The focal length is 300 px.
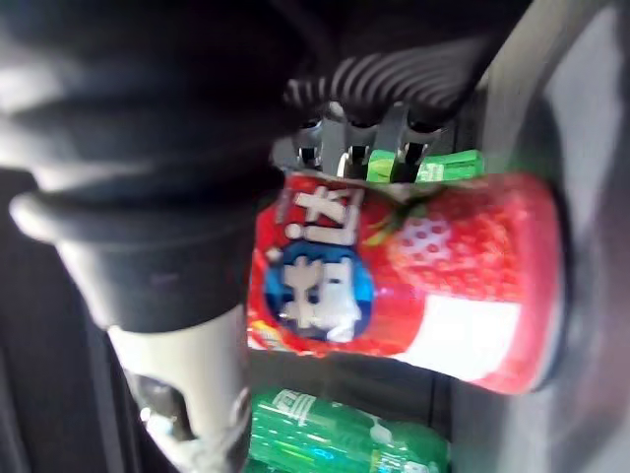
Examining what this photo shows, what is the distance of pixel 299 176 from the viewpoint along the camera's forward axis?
96mm

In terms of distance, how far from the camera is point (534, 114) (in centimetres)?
11.2

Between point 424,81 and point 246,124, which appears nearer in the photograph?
point 246,124

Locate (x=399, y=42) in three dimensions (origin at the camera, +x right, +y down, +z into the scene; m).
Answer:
(0.019, -0.042, 0.061)

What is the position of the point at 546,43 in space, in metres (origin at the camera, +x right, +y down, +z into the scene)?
(0.082, -0.069, 0.100)

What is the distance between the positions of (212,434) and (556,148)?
12.4cm

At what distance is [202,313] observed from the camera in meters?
0.064

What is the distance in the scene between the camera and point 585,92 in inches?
2.78

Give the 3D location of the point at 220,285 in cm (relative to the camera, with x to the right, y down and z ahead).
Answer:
(-1.8, 0.8, 6.3)

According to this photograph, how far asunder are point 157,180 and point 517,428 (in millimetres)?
139

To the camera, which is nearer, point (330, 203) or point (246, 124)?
point (246, 124)

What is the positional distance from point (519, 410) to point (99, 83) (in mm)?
147

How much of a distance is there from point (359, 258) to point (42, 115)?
7.1 centimetres

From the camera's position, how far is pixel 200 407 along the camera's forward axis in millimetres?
71

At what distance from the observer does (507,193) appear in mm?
81

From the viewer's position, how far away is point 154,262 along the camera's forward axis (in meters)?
0.054

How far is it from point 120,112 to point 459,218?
0.080 m

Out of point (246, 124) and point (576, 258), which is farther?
point (576, 258)

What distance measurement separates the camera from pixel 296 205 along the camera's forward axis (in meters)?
0.088

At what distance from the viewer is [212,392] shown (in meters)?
0.072

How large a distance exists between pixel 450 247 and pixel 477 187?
21 mm
